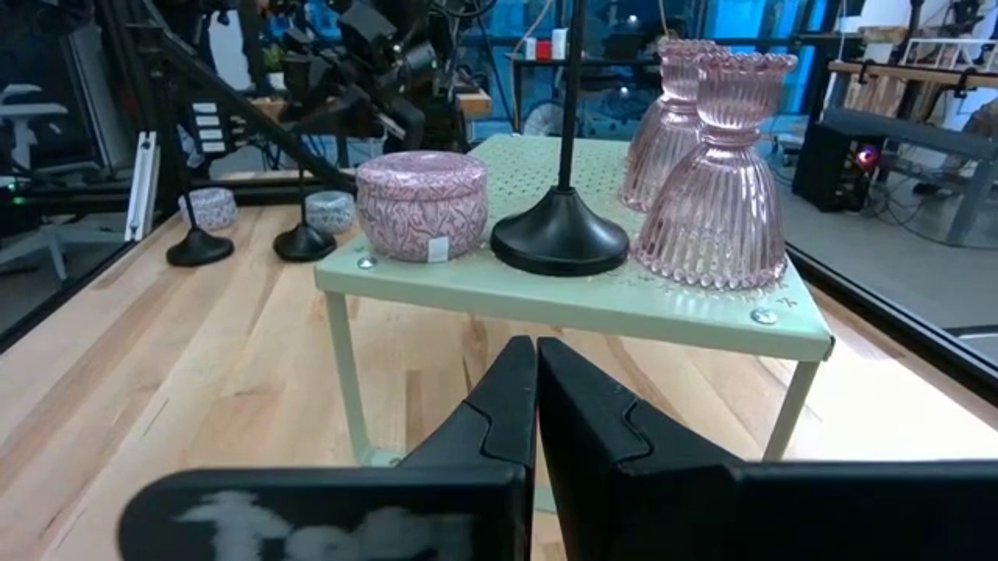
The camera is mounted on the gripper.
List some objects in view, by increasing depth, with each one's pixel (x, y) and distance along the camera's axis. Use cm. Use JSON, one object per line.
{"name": "pink glass vase", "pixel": [714, 222], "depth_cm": 21.5}
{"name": "pink patterned round container", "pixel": [415, 206], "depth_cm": 21.9}
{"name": "black metal stand", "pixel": [560, 236], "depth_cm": 23.0}
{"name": "pink glass vase", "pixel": [669, 130], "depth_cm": 30.1}
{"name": "black metal stand", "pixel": [198, 248], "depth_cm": 55.4}
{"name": "black metal stand", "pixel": [301, 243], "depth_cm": 56.5}

